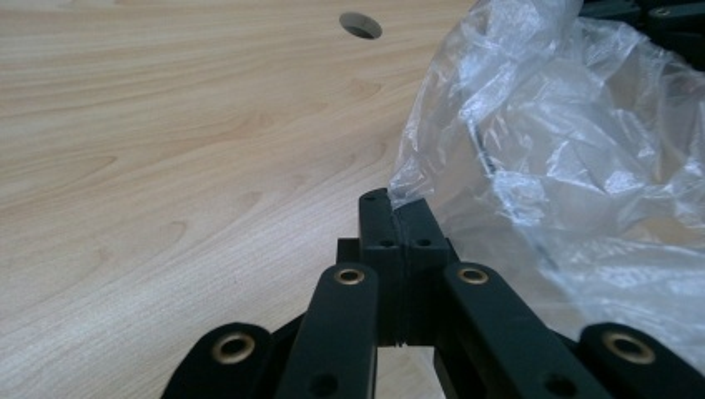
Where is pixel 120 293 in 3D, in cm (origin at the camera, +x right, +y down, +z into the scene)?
(-12.2, 4.9, 18.7)

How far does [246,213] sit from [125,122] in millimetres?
107

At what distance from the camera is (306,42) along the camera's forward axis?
0.354 meters

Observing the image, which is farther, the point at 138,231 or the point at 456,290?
the point at 138,231

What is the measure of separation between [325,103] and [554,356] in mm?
286

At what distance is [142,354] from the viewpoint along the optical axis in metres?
0.176

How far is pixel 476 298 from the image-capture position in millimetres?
67

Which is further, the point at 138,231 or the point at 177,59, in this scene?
the point at 177,59

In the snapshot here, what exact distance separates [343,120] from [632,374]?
276 mm

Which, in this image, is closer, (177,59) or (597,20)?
(597,20)

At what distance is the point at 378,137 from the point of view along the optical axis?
30.8 centimetres

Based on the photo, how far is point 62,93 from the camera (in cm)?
24.2

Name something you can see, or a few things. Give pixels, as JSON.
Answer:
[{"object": "clear plastic bag", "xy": [574, 167]}]

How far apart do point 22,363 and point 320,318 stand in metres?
0.182

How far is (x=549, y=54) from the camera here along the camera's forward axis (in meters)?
0.167

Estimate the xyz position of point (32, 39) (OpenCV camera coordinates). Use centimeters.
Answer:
(-23.2, -11.7, 26.0)

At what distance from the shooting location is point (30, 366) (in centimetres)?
16.2

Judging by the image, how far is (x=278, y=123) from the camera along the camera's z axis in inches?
11.19
